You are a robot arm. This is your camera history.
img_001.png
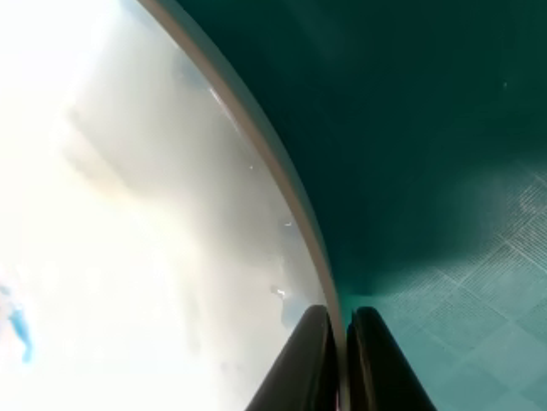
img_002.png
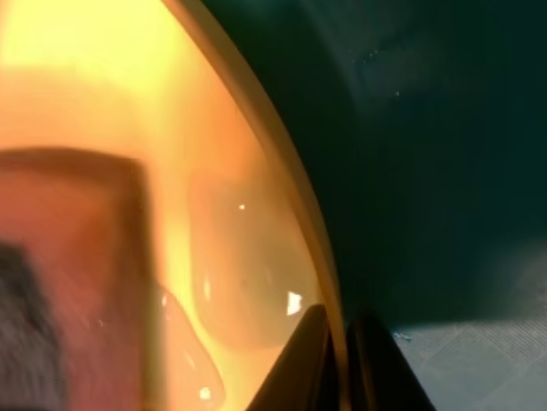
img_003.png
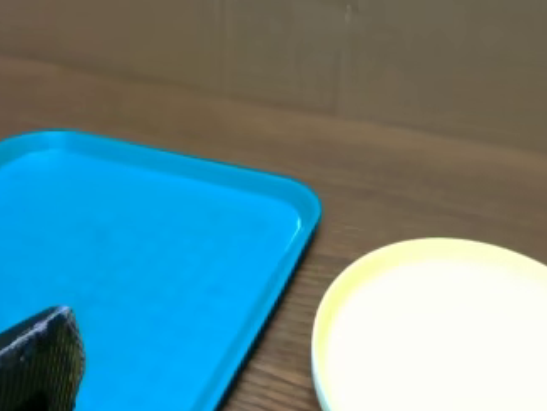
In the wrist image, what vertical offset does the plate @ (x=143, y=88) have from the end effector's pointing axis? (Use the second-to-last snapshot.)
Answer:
You need 4.0 cm up.
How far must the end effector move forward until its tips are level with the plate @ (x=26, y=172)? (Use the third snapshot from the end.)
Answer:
Roughly 2.2 cm ahead of the tips.
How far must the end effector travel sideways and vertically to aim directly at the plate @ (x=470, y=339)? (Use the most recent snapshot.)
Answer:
The move is 7.9 cm to the right and 18.3 cm down.
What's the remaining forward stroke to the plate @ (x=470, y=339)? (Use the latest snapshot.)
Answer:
18.3 cm or so.
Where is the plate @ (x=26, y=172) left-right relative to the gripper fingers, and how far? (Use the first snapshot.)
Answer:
Should be 6.2 cm to the left.
